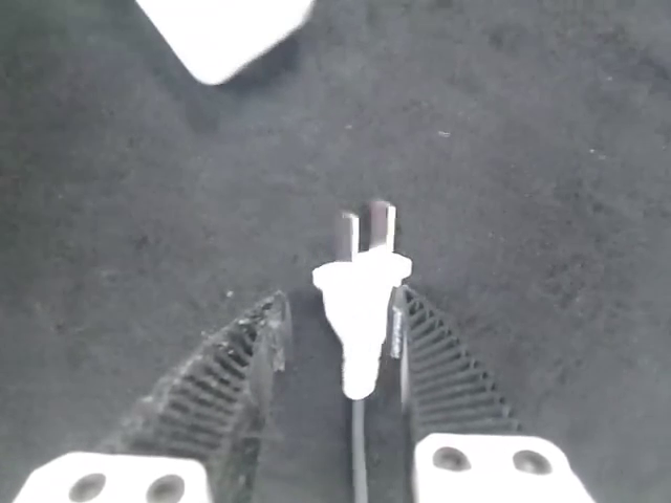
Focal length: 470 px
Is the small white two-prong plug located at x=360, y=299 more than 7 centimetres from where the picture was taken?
Yes.

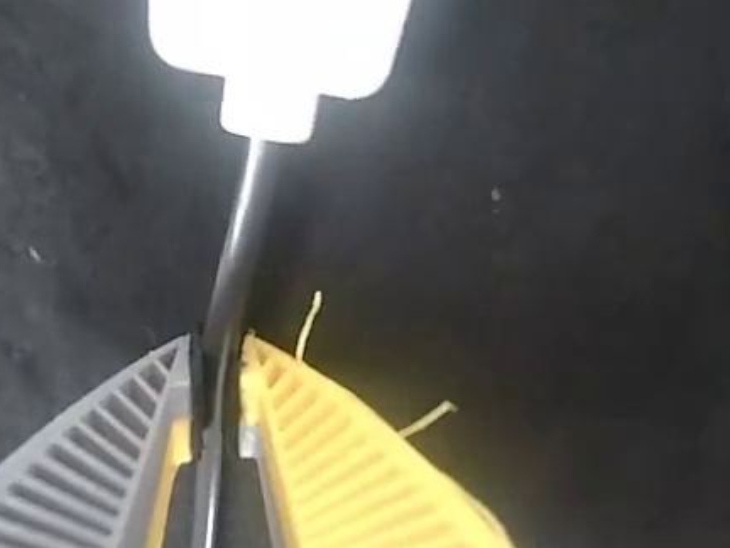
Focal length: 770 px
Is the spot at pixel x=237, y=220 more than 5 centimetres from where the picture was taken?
Yes.

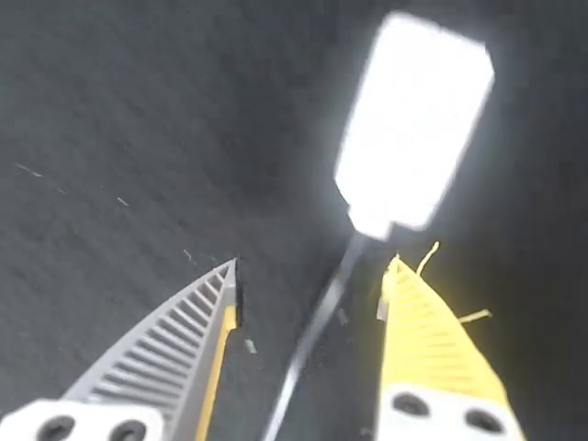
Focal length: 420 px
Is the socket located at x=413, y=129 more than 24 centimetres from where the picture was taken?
No.

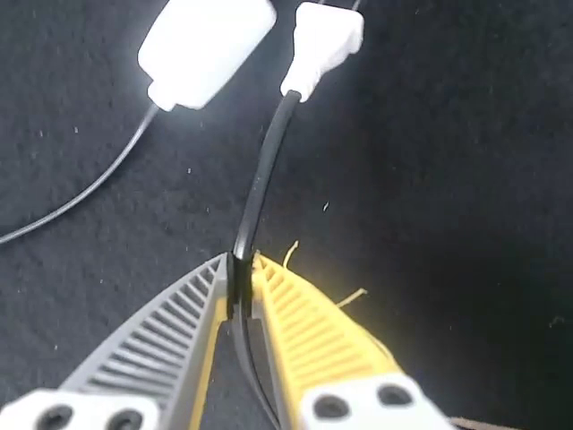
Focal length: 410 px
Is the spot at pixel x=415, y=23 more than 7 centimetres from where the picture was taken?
Yes.

